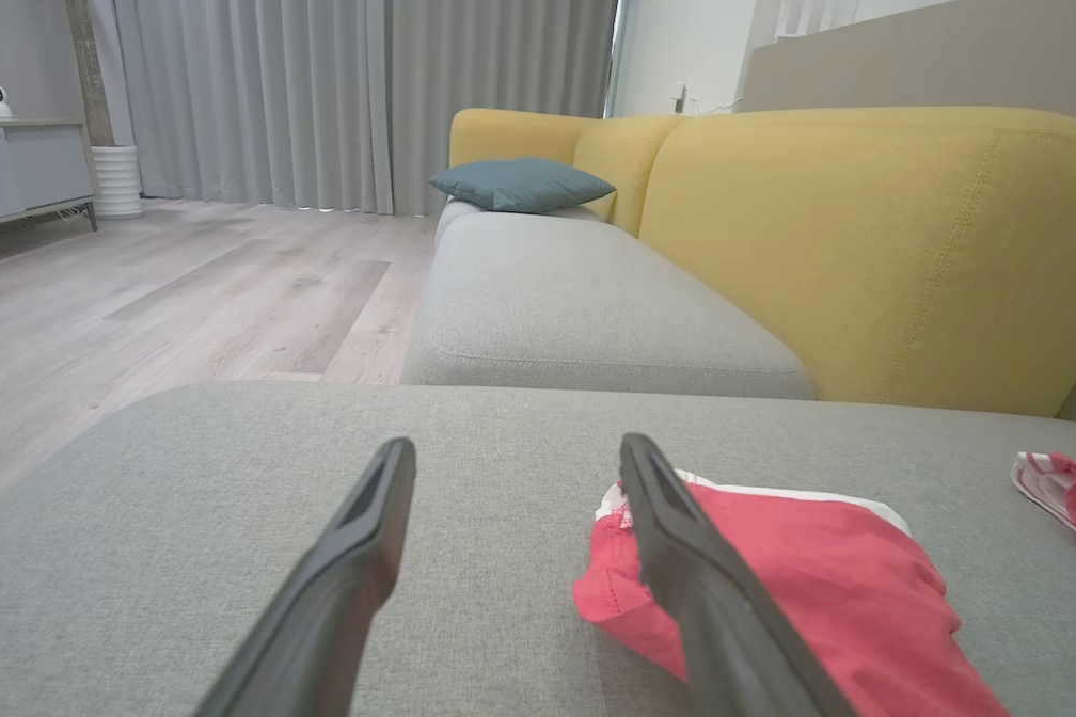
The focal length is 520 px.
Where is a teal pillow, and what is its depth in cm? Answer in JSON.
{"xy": [531, 185], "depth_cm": 166.3}
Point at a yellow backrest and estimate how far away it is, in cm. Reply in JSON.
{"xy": [920, 236], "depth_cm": 60.2}
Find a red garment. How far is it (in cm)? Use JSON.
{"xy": [849, 574], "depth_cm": 21.6}
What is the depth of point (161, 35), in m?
3.049
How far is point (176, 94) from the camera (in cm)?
320.7
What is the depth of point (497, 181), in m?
1.680
